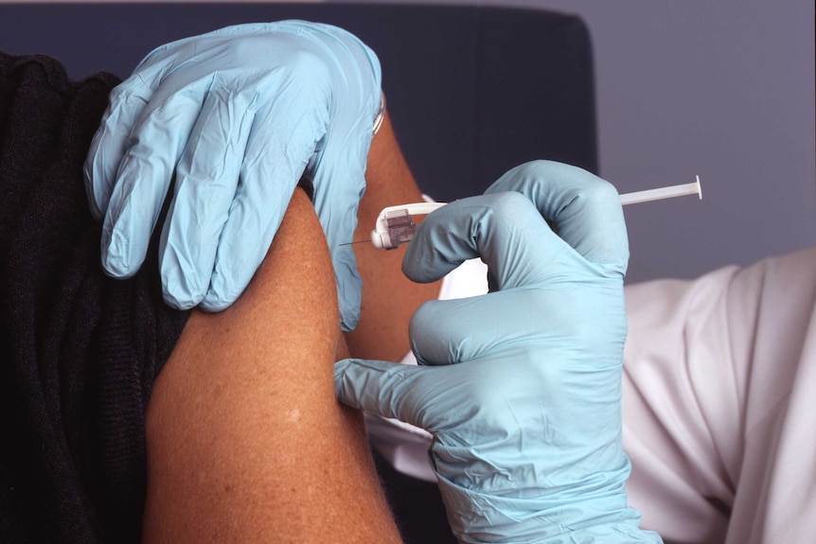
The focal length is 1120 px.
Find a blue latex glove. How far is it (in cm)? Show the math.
Pixel: (233, 154)
Opposite edges: (102, 259), (369, 49)
Size in the image = √((369 − 102)² + (259 − 49)²) = 340 px
True size ≈ 13.7 cm
Distance from the camera = focal length × true size ÷ size in the image = 1120 × 13.7 ÷ 340 = 45.1 cm
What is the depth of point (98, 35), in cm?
66.5
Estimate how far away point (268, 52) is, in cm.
46.7
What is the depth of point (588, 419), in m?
0.420
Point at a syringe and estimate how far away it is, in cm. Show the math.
Pixel: (404, 224)
Opposite edges: (373, 230), (700, 187)
Size in the image = √((700 − 373)² + (230 − 187)²) = 330 px
True size ≈ 13.3 cm
Distance from the camera = focal length × true size ÷ size in the image = 1120 × 13.3 ÷ 330 = 45.1 cm
